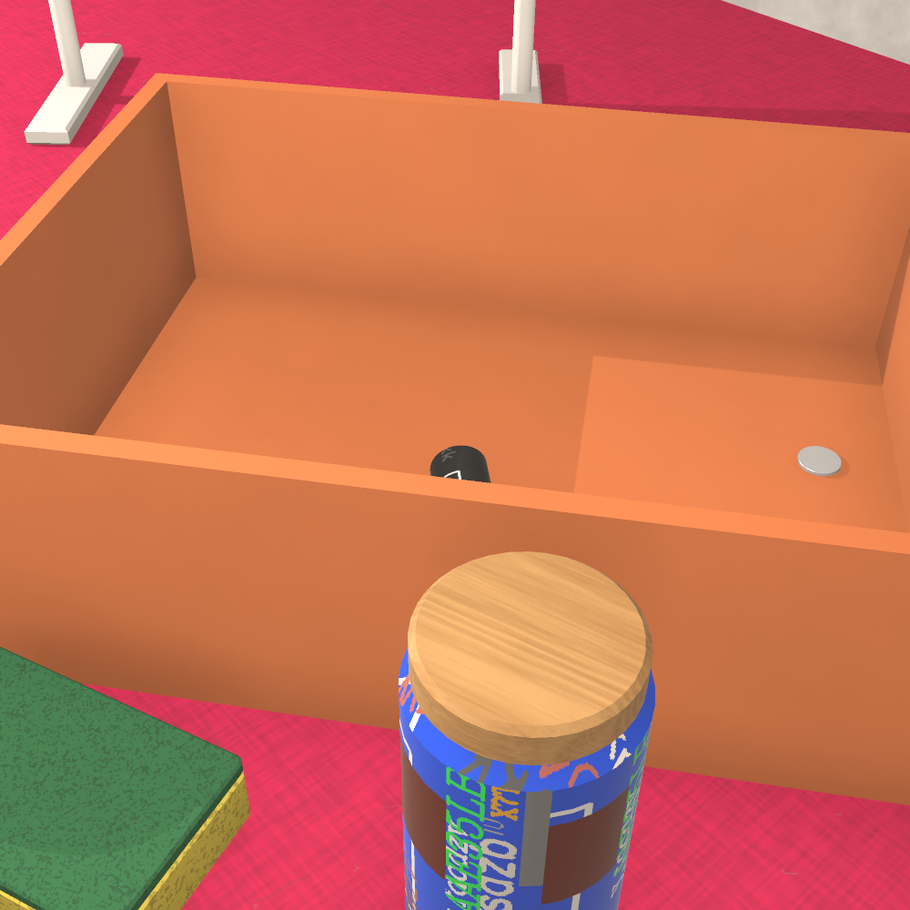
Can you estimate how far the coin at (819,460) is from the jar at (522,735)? Approximately 12.8 inches.
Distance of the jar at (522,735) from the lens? Approximately 11.3 inches.
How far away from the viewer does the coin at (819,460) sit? Approximately 22.2 inches.
